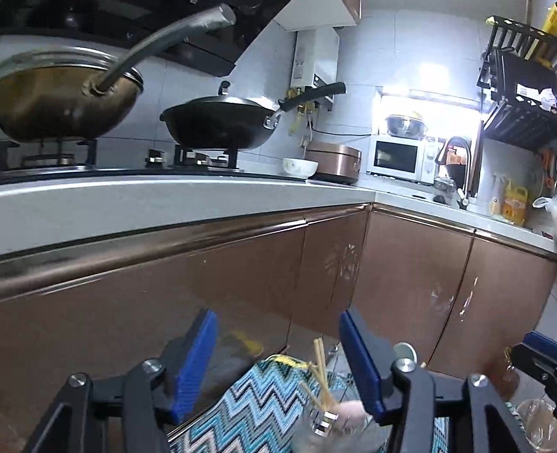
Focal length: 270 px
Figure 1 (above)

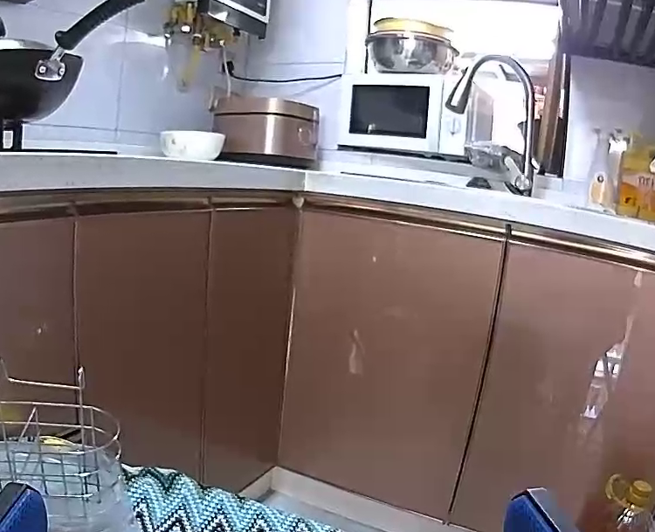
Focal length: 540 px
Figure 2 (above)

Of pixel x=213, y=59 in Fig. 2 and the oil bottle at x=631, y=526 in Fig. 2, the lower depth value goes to the oil bottle at x=631, y=526 in Fig. 2.
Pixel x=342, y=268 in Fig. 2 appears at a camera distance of 115 centimeters.
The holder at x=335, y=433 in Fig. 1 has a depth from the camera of 23 centimeters.
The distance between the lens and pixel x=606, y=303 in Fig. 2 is 92 centimeters.
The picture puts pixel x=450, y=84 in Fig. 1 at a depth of 121 centimeters.
